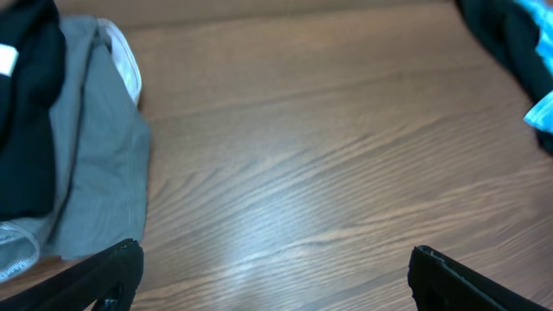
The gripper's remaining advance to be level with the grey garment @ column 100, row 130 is 19.7 cm.
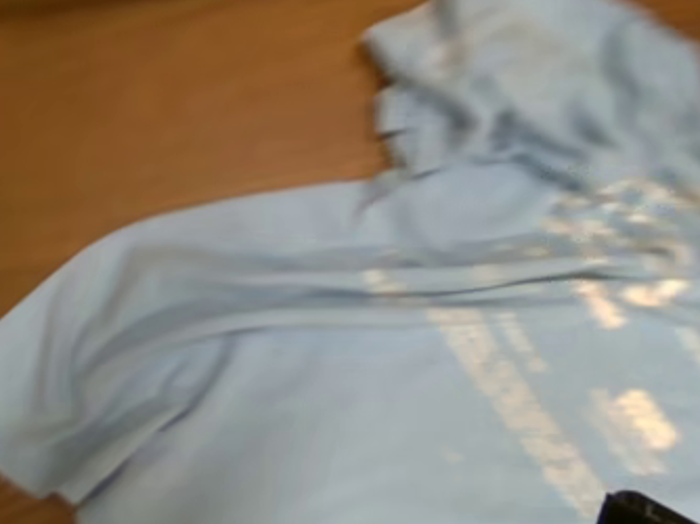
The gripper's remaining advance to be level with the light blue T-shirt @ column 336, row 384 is 27.5 cm.
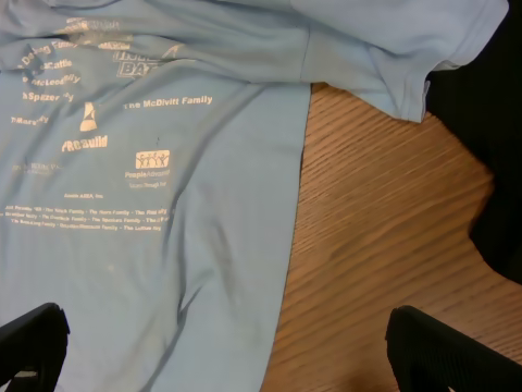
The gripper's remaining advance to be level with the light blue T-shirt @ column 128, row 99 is 31.9 cm.
